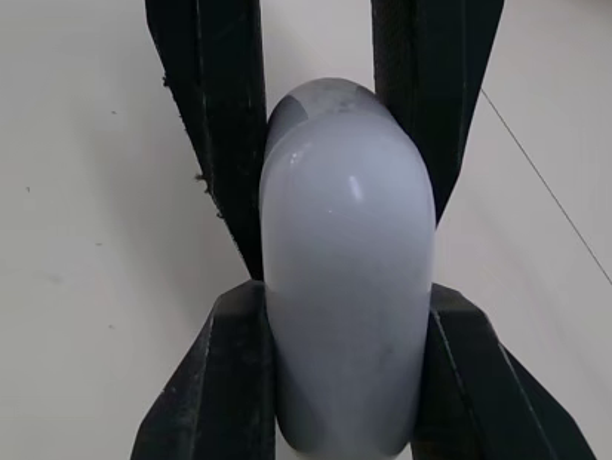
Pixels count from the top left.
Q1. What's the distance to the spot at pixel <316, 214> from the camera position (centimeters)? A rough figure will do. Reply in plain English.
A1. It's about 7 cm away.

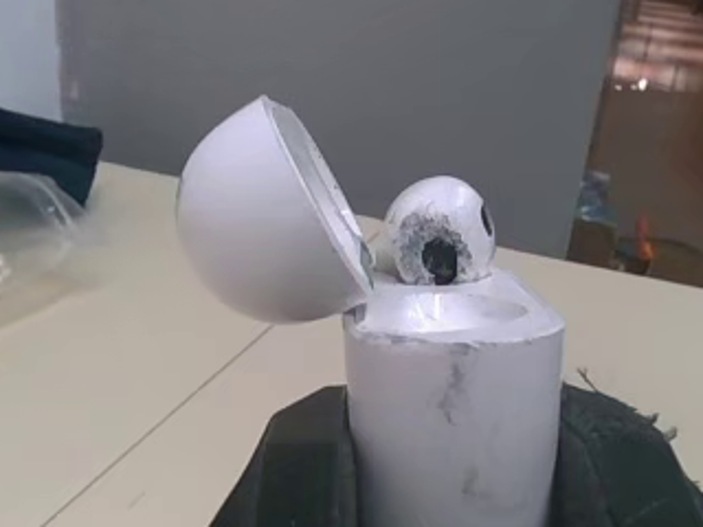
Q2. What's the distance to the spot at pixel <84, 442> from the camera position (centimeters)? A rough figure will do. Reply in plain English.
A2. It's about 39 cm away.

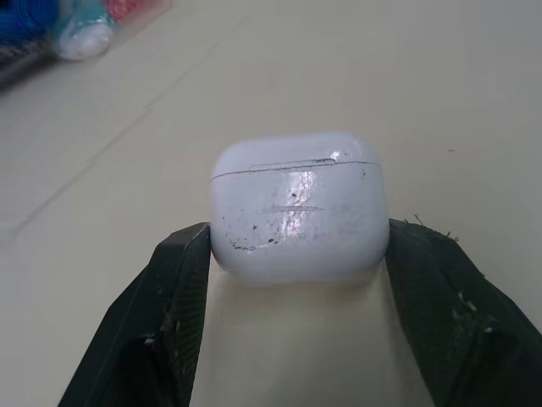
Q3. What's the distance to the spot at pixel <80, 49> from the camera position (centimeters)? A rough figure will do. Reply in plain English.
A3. It's about 37 cm away.

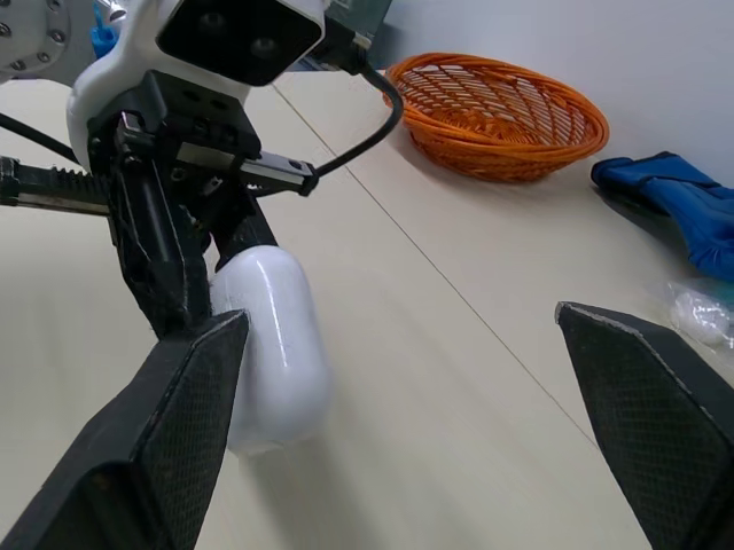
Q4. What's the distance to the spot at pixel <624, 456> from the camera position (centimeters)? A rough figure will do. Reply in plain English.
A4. It's about 8 cm away.

